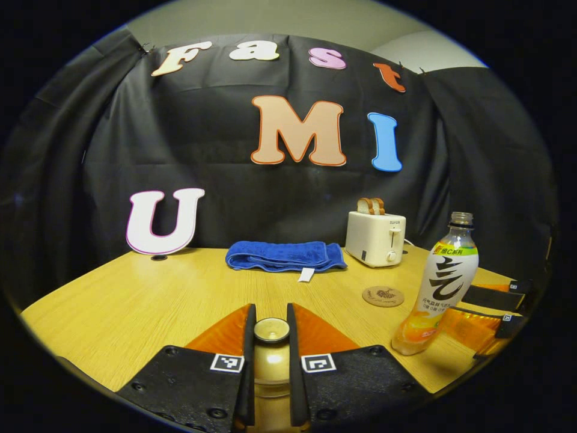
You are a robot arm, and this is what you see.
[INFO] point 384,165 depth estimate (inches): 27.2
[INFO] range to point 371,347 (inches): 2.8
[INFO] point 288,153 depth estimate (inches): 25.5
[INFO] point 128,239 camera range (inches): 19.7
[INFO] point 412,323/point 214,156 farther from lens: point 214,156
